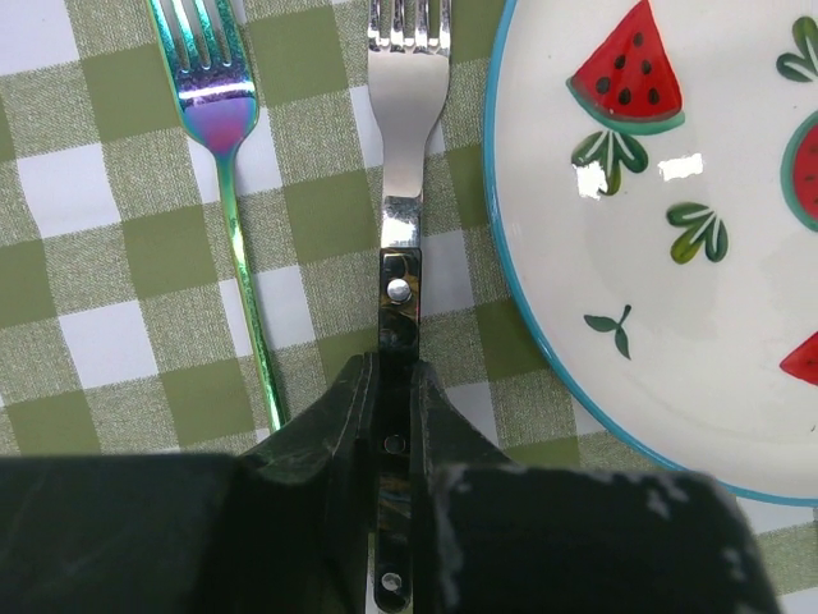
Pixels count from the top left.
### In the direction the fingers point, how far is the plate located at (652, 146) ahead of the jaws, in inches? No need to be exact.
roughly 2 inches

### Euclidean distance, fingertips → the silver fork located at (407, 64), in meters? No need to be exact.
roughly 0.09 meters

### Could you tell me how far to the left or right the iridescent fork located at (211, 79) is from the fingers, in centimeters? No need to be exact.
5 centimeters to the left

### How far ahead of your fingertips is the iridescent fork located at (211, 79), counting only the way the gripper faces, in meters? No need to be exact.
roughly 0.06 meters

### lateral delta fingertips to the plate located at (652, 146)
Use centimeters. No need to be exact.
7 centimeters to the right

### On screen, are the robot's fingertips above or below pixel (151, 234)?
below

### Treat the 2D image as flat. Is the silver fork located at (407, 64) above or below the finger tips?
above

